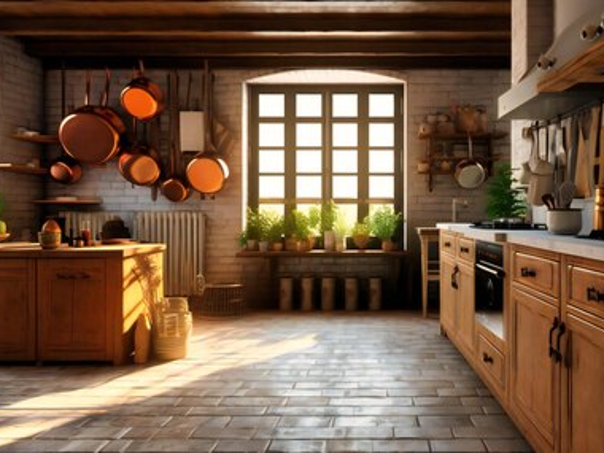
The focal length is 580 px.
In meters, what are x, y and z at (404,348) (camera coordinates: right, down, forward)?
(0.81, 0.97, 4.52)

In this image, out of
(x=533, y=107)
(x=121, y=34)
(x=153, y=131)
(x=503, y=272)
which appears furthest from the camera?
(x=153, y=131)

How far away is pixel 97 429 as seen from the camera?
296 centimetres

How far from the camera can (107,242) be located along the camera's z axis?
15.2 feet

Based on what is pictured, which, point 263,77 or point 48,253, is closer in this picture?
point 48,253

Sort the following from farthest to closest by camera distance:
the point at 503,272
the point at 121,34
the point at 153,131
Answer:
the point at 153,131 → the point at 121,34 → the point at 503,272

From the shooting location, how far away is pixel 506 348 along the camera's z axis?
2.77 metres

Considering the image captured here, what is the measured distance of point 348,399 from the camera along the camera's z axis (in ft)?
10.7

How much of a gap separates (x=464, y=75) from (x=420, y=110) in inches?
25.7

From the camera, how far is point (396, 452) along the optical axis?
2.52 meters

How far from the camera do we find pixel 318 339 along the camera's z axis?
4.97 metres

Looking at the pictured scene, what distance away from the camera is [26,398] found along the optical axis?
3.53 meters

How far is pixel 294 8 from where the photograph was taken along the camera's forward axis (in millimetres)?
5304

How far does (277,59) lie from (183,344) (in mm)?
3659

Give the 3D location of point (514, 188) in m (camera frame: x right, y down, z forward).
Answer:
(1.70, -0.31, 4.47)

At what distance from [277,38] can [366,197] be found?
6.89 ft

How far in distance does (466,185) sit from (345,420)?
4090 mm

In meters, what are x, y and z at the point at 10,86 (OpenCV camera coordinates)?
(-3.04, -1.48, 6.55)

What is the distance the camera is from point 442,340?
477 cm

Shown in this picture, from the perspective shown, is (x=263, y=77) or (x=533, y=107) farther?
(x=263, y=77)

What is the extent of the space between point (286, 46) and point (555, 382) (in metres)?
5.07

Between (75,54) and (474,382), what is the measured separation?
18.2 feet

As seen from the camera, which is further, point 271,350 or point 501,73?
point 501,73
